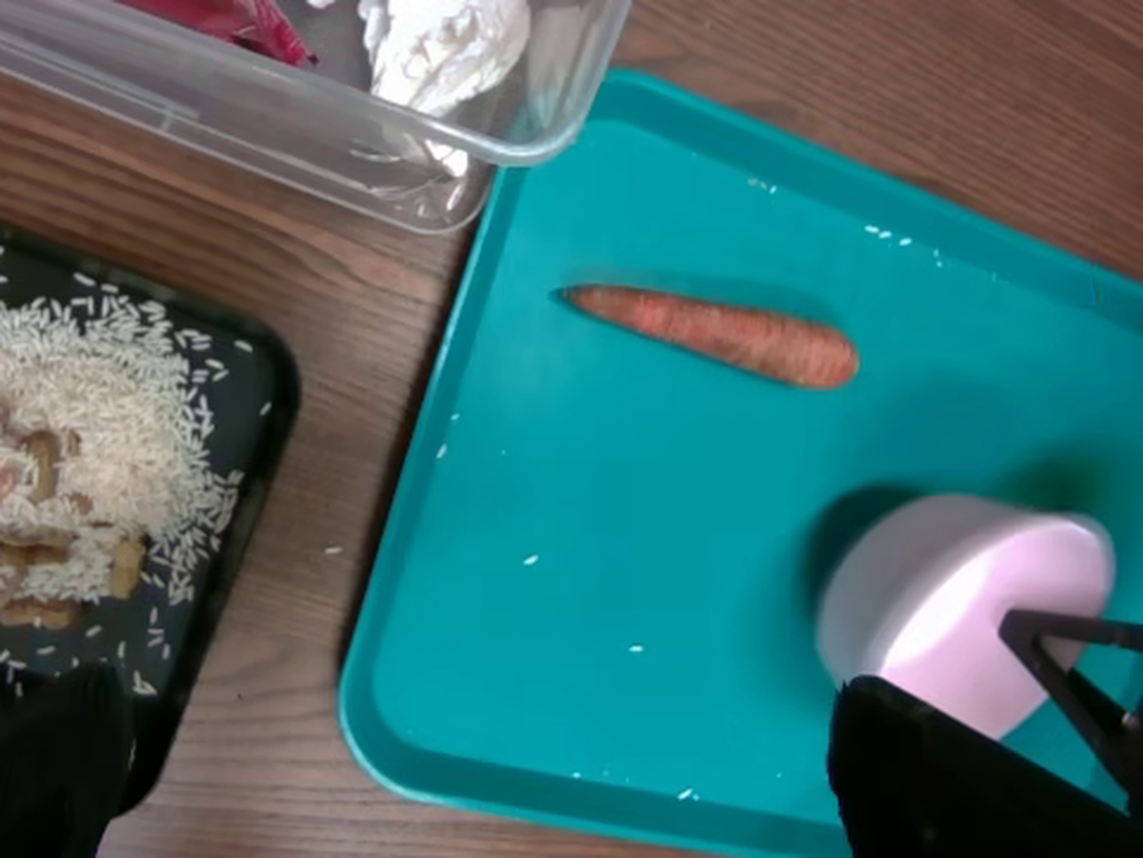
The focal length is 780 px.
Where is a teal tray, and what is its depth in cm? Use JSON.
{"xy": [589, 689], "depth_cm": 33.8}
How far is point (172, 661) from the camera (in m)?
0.300
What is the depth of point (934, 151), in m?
0.338
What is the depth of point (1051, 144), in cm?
35.0
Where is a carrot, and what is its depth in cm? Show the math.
Position in the image: (779, 346)
Opposite edges: (565, 289), (855, 367)
Apparent size = sqrt((855 - 565)^2 + (367 - 289)^2) = 300 px
True size ≈ 12.4 cm
Depth = focal length * true size / apparent size = 780 * 12.4 / 300 = 32.2 cm
